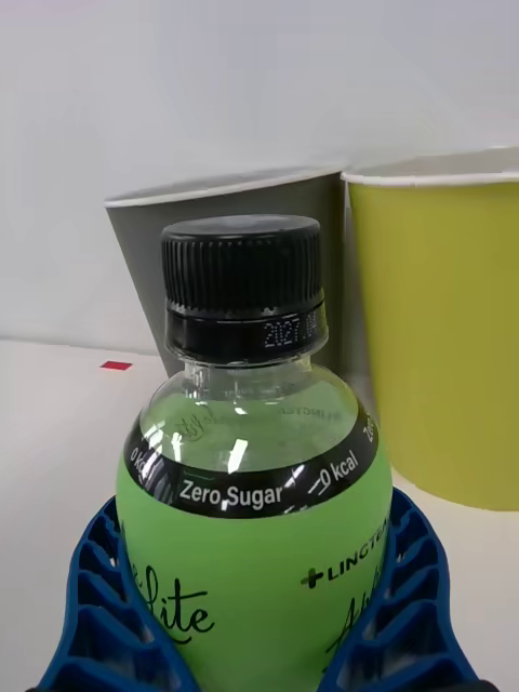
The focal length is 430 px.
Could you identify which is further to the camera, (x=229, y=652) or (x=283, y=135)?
(x=283, y=135)

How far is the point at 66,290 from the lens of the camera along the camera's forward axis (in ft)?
2.021

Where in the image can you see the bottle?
[254, 487]

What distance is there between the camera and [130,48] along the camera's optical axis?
1.401ft

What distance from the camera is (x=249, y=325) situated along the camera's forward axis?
0.280 feet

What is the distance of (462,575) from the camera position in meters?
0.260

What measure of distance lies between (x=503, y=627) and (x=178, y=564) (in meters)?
0.236

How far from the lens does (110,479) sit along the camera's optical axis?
0.379 metres

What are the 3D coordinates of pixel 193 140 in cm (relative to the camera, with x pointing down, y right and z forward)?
(-22.2, -6.6, 44.8)

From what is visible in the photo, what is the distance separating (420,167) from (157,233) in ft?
0.751

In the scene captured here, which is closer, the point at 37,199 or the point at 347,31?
the point at 347,31

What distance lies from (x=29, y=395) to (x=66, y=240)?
0.211 metres

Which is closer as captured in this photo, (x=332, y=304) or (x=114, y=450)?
(x=332, y=304)

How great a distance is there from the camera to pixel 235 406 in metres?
0.093

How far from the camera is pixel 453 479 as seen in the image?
0.301 meters

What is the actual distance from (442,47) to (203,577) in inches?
16.35

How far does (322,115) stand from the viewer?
391mm

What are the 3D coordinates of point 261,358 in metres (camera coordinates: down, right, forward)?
(0.002, 0.001, 0.088)
